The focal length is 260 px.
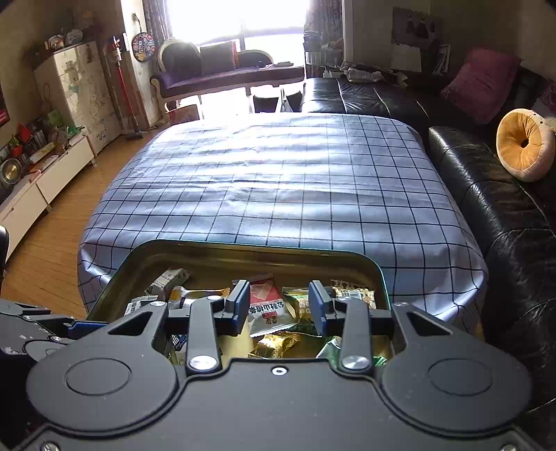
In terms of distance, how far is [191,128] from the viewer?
597mm

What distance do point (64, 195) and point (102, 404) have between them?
8.131 ft

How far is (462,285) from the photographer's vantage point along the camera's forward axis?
271 mm

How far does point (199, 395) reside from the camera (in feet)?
0.146

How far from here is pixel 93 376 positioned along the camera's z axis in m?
0.041

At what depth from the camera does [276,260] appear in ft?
0.997

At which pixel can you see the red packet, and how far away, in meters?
(267, 305), 0.258 meters

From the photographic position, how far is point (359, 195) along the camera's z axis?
0.378m

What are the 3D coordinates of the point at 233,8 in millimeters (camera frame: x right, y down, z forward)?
(-548, -2540, 2183)

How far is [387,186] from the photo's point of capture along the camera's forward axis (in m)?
0.387

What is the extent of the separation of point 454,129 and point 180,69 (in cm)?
276.6

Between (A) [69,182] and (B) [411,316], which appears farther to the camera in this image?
(A) [69,182]

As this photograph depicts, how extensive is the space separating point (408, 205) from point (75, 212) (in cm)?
202.4

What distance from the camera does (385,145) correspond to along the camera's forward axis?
47.3cm

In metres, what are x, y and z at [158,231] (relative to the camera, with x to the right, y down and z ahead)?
(-0.181, 0.009, 0.355)

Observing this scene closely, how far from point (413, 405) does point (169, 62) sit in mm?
3239

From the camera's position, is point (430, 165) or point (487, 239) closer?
point (430, 165)

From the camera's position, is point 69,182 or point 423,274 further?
point 69,182
